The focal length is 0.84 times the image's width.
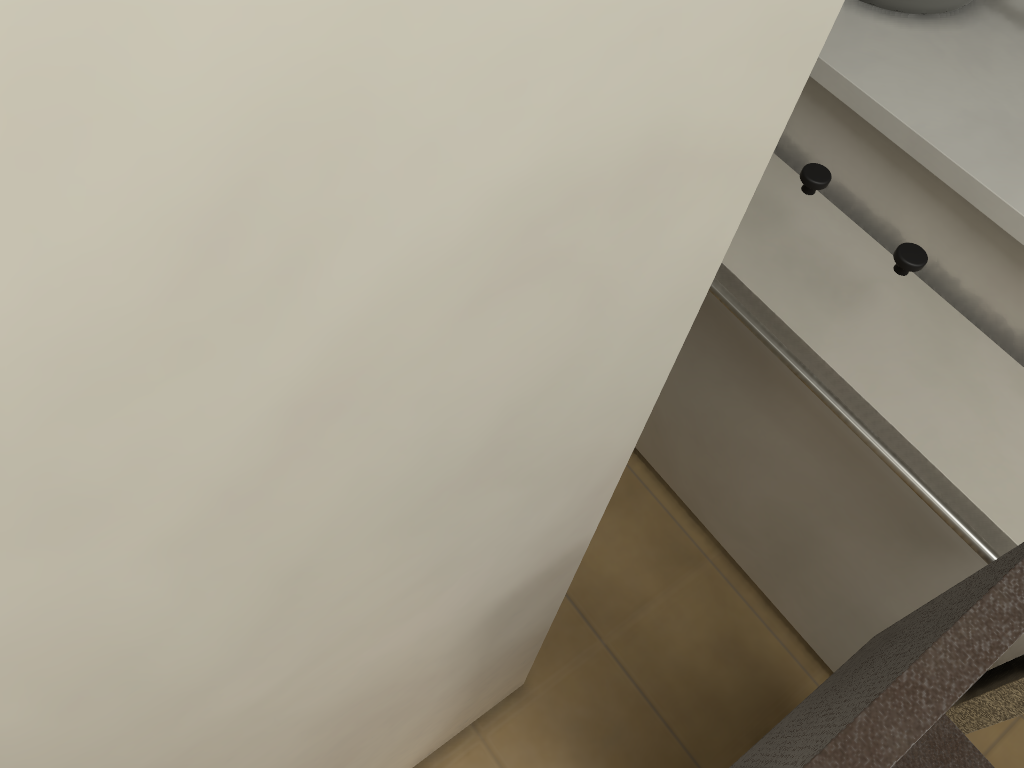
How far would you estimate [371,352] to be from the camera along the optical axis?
17.01 inches

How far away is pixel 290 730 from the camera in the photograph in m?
0.88

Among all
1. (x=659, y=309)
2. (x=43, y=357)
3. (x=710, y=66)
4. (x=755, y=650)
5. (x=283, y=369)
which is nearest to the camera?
(x=43, y=357)

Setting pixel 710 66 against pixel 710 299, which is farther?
pixel 710 299

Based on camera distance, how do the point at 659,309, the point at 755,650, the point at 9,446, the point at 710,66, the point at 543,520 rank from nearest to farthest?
the point at 9,446 < the point at 710,66 < the point at 659,309 < the point at 543,520 < the point at 755,650

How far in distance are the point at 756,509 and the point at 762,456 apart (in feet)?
0.51

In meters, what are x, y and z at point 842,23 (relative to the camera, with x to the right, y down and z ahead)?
(0.575, -0.627, 1.500)

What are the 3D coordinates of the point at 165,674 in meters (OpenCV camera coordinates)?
(-0.230, 0.193, 0.573)

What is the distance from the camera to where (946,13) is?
1.55 m

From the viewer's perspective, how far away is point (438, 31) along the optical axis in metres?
0.30

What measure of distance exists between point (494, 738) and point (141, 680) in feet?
4.18

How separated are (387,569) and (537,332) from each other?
0.27 metres

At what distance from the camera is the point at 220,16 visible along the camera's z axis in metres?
0.24

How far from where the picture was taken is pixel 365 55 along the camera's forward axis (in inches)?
11.36

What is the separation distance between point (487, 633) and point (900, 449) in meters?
0.70

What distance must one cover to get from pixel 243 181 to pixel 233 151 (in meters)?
0.01

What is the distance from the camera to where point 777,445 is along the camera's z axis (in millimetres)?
1584

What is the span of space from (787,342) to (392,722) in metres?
0.86

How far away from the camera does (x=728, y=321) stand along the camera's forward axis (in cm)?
153.0

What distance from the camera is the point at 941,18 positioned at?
5.049ft

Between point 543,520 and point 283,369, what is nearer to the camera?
point 283,369

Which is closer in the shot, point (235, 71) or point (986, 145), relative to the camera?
point (235, 71)

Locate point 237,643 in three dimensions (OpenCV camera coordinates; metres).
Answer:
(-0.195, 0.184, 0.612)
